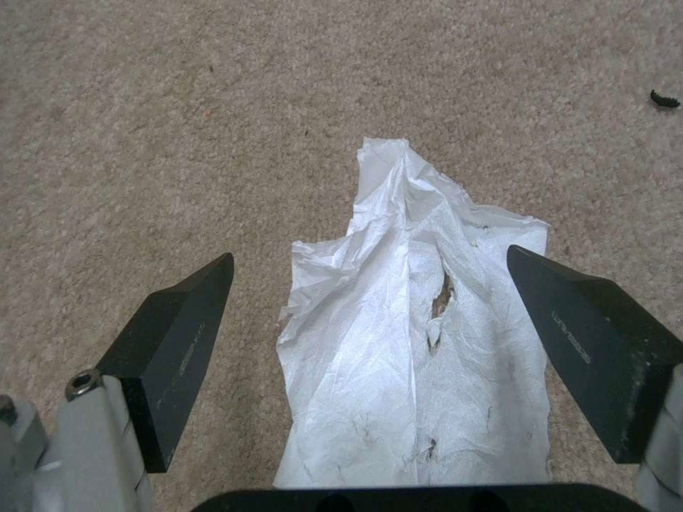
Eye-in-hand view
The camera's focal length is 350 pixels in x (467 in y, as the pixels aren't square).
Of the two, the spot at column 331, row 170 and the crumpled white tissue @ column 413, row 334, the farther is the spot at column 331, row 170.
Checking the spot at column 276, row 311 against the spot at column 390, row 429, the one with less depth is the spot at column 390, row 429.
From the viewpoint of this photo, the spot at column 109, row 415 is 7 cm away.
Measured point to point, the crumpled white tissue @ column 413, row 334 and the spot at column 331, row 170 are 8 cm apart.
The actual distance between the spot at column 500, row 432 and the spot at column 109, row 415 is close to 13 cm.
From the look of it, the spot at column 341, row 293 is 15 cm from the camera.
